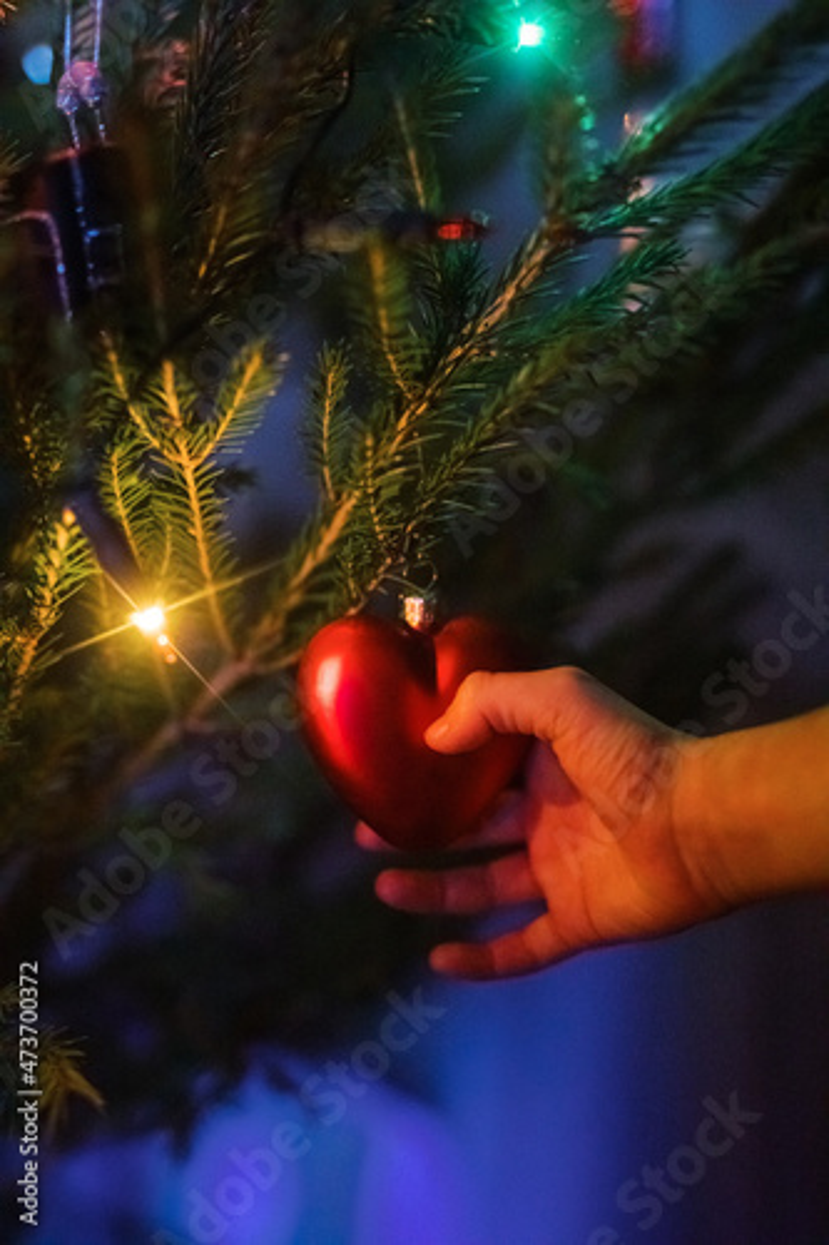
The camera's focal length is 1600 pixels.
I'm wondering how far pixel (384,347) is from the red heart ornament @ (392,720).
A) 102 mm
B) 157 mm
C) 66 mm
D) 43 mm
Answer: A)
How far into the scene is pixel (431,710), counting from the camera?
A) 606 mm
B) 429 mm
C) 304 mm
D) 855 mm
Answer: B)
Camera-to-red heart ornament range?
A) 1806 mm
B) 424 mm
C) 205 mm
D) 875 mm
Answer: B)
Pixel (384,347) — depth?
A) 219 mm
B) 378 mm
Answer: B)
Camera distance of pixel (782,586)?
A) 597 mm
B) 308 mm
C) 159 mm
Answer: A)
